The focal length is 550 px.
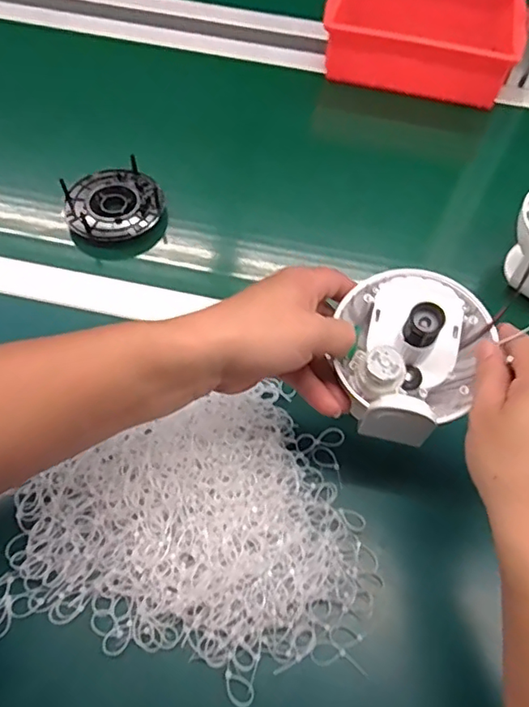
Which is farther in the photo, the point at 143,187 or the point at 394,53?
the point at 394,53

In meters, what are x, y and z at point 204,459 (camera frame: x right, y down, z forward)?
(-0.046, 0.082, 0.421)

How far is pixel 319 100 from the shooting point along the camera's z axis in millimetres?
792

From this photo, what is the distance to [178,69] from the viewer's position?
854 millimetres

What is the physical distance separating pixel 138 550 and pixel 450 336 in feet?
0.899

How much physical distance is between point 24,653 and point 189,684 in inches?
4.62

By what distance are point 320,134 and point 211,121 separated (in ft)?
0.582

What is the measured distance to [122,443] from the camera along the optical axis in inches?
17.05

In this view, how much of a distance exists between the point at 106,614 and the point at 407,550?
9.90 inches

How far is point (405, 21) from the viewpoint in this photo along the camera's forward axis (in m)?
0.772

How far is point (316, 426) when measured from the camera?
470 mm

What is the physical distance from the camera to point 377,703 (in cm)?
40.2

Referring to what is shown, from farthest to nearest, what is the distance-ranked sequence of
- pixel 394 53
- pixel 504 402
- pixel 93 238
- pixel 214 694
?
pixel 394 53 → pixel 93 238 → pixel 214 694 → pixel 504 402

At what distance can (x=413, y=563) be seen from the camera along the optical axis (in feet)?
1.529

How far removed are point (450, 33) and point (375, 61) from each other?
0.145 metres

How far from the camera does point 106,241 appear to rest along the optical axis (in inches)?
22.97

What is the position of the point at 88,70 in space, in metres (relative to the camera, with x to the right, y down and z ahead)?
(-0.265, -0.427, 0.858)

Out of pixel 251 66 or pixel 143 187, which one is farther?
pixel 251 66

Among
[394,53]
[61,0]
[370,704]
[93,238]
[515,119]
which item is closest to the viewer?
[370,704]

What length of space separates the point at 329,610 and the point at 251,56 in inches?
28.87

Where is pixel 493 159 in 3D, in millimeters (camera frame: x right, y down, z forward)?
(348, -293, 832)

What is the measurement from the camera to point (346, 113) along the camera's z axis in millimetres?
797
